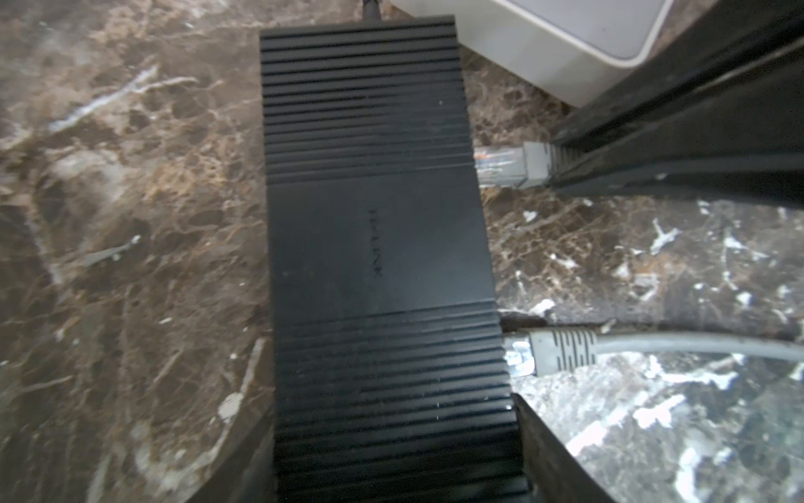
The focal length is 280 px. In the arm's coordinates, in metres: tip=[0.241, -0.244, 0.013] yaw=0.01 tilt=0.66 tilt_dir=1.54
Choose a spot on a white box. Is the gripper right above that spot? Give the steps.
White box: pixel (570, 44)
Going straight down, the gripper lands at: (394, 406)
Offset right in the picture ≈ 0.064 m
Offset up in the picture ≈ 0.118 m
Picture right, in the arm's axes = (cos(yaw), sin(yaw)) = (cos(0.01), sin(0.01)) = (1.000, 0.010)
Picture up, in the arm's axes = (-sin(yaw), cos(yaw)) = (-0.010, 1.000)
Move = offset right × picture right + offset up × picture up = 0.064 × (1.000, 0.010) + 0.118 × (-0.010, 1.000) = (0.063, 0.119) m
New position = tip + move = (0.241, -0.244) + (0.063, 0.119) = (0.304, -0.125) m
Distance to move = √(0.063² + 0.119²) = 0.135 m
Lined up (within 0.02 m)? 0.135 ≥ 0.02, so no
